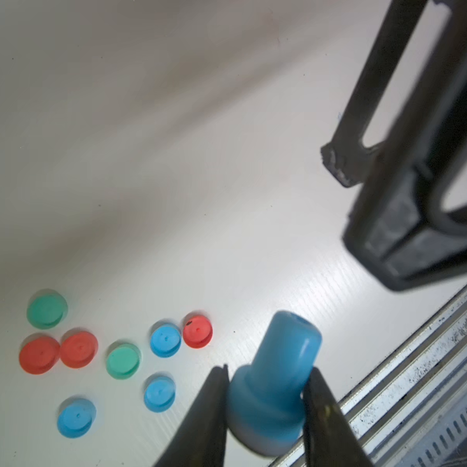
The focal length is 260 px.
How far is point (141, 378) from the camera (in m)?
0.231
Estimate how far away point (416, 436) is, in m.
0.284
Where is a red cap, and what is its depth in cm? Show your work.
Position in the image: (39, 352)
Edges: (27, 342), (51, 367)
Apparent size = √((51 - 27)² + (367 - 342)²) = 35 px
True size ≈ 2.7 cm
Distance from the camera = focal length × true size / apparent size = 260 × 2.7 / 35 = 20.1 cm
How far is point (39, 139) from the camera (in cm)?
21.6
